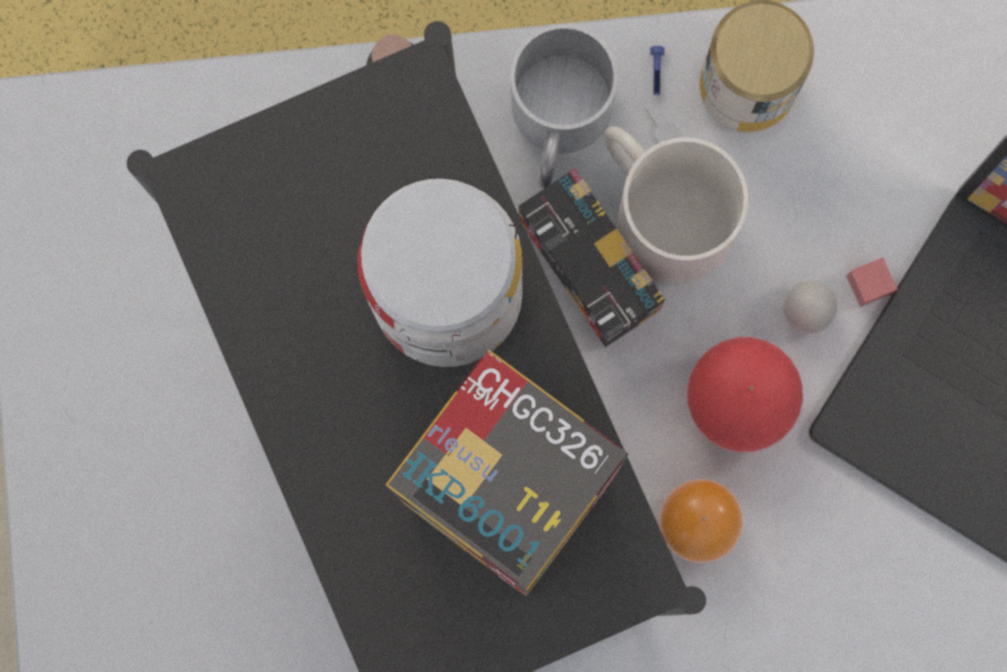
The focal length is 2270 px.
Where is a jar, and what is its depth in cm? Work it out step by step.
Location: (442, 271)
Edge pixels: (359, 272), (521, 272)
Apparent size = 521 − 359 = 162 px
True size ≈ 7.6 cm
Distance = focal length × true size / apparent size = 2270 × 7.6 / 162 = 106.5 cm
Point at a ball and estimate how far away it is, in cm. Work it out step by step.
Location: (809, 307)
Edge pixels: (783, 306), (836, 306)
Apparent size = 836 − 783 = 53 px
True size ≈ 3.9 cm
Distance = focal length × true size / apparent size = 2270 × 3.9 / 53 = 167.0 cm
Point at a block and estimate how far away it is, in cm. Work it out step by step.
Location: (871, 282)
Edge pixels: (853, 290), (889, 274)
Apparent size = √((889 − 853)² + (290 − 274)²) = 39 px
True size ≈ 3.0 cm
Distance = focal length × true size / apparent size = 2270 × 3.0 / 39 = 174.6 cm
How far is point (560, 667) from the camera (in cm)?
166.7
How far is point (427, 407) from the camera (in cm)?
114.1
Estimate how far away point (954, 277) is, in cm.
168.8
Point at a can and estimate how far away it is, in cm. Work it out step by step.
Location: (756, 65)
Edge pixels: (710, 43), (800, 88)
Apparent size = √((800 − 710)² + (88 − 43)²) = 101 px
True size ≈ 7.2 cm
Distance = focal length × true size / apparent size = 2270 × 7.2 / 101 = 161.8 cm
